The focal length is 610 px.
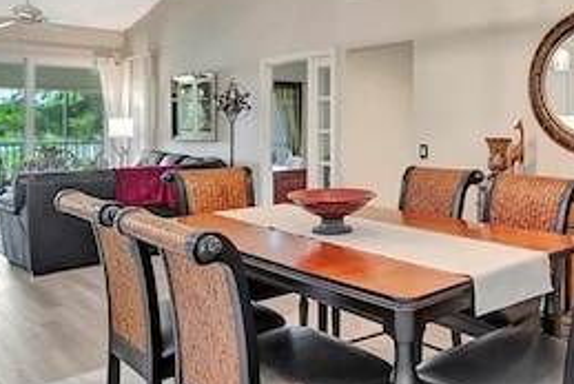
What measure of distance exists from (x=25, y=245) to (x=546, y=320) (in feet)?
14.9

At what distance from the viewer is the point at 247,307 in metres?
1.54

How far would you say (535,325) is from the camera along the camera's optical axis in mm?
2357

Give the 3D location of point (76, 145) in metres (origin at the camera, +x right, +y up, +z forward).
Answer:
(-3.14, 0.77, 9.79)

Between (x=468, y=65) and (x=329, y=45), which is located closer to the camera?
(x=468, y=65)

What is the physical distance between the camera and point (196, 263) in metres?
1.46

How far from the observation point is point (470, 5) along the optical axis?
427cm

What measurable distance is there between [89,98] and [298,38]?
196 inches

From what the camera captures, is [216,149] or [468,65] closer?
[468,65]

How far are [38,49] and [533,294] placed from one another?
875cm

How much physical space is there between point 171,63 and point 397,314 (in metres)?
7.19

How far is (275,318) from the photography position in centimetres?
240

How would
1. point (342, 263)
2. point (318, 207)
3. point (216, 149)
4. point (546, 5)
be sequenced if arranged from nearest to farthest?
point (342, 263), point (318, 207), point (546, 5), point (216, 149)

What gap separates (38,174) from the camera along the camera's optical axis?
18.4 feet

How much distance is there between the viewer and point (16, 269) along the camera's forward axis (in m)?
5.72

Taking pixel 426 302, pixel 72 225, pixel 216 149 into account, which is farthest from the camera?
pixel 216 149

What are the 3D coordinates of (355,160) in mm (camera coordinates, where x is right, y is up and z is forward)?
(667, 306, 5671)

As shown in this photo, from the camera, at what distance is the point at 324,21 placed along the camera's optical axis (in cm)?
561

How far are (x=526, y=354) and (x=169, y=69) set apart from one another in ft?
23.7

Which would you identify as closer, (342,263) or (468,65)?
(342,263)

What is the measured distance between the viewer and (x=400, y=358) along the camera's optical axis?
1.60 metres

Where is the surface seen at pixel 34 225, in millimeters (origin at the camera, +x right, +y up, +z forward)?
(-2027, -236, 5385)

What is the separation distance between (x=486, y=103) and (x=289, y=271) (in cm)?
290
